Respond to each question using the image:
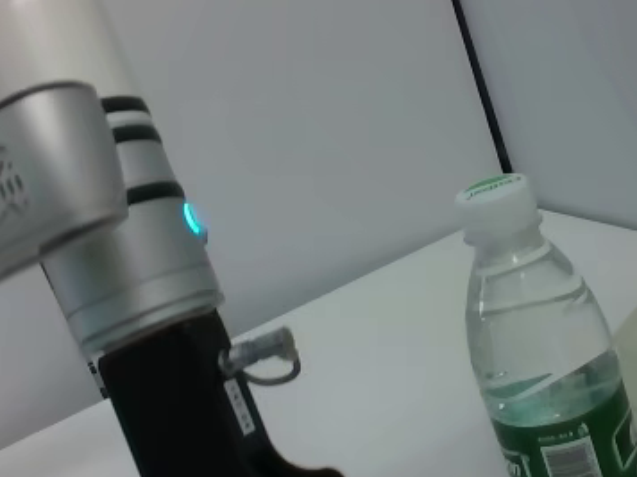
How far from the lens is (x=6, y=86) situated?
396mm

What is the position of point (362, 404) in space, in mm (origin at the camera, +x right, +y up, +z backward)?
(29, -111, -720)

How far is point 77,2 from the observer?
0.41 metres

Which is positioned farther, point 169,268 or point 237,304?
point 237,304

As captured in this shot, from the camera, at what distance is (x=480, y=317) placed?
44.4 cm

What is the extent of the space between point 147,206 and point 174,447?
86mm

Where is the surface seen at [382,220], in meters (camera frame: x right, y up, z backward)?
(0.057, 0.016, -0.971)

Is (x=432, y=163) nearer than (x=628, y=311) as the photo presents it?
No

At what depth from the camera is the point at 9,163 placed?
0.34m

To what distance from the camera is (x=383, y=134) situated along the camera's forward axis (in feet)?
3.12

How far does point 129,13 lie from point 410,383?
369 millimetres

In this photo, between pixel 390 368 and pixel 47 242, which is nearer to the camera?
pixel 47 242

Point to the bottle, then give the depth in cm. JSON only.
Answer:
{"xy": [557, 404], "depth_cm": 43.7}

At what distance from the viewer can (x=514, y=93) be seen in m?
0.93

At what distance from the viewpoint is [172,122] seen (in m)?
0.89

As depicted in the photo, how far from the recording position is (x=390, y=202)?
96.9cm

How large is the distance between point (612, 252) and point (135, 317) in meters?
0.53

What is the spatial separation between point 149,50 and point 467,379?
0.37 m
